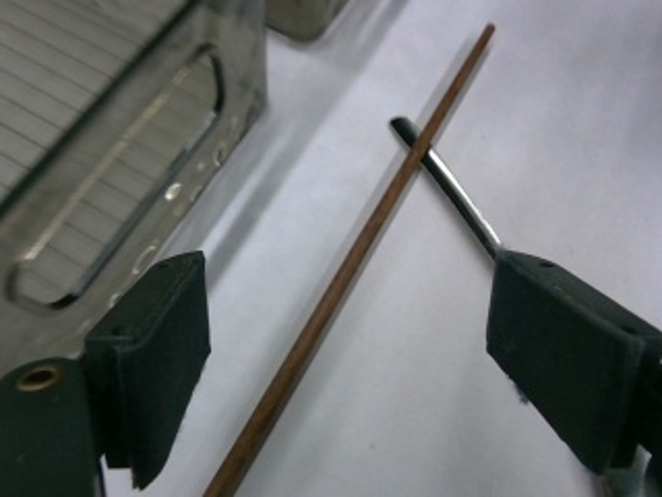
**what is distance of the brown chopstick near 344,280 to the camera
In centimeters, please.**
16.7 cm

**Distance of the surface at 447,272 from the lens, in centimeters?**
17.3 cm

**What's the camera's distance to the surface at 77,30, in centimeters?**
19.5 cm

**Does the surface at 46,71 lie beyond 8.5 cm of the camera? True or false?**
true

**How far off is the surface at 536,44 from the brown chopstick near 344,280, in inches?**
6.1 in

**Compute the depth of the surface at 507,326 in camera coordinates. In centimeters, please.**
9.4 cm

